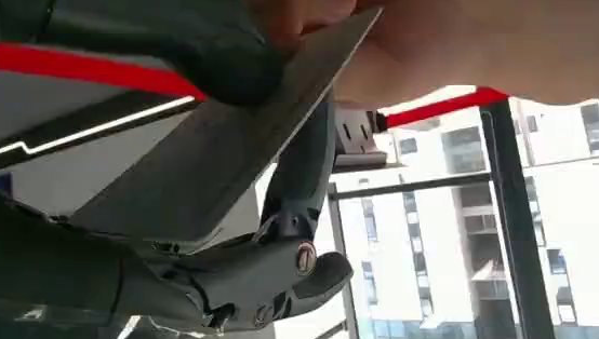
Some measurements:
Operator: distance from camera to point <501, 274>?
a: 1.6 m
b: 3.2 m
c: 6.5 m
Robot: b
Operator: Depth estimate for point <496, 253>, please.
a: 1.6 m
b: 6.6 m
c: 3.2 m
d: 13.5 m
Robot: c
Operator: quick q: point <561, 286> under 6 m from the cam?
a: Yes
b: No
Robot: a
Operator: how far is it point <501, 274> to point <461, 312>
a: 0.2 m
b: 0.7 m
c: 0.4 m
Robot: c
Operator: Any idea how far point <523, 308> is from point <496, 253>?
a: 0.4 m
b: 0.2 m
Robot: a
